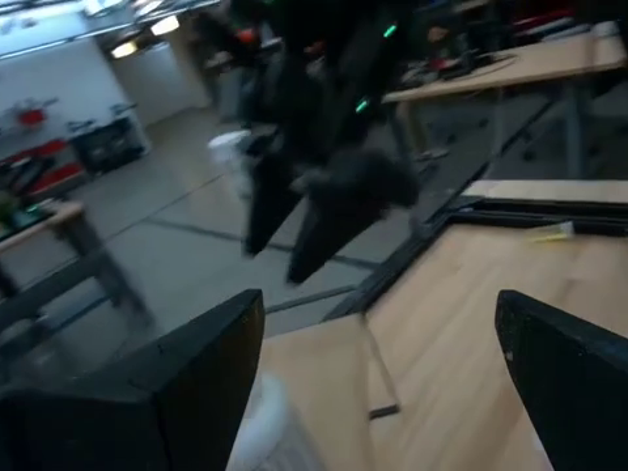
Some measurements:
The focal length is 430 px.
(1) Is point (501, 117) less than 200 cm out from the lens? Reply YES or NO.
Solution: NO
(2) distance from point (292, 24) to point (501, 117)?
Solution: 387.9 cm
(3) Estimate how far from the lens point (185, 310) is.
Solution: 268.6 cm
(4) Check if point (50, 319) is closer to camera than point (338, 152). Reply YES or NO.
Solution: NO
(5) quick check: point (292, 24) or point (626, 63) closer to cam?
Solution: point (292, 24)
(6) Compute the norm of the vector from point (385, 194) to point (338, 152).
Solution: 4.5 cm
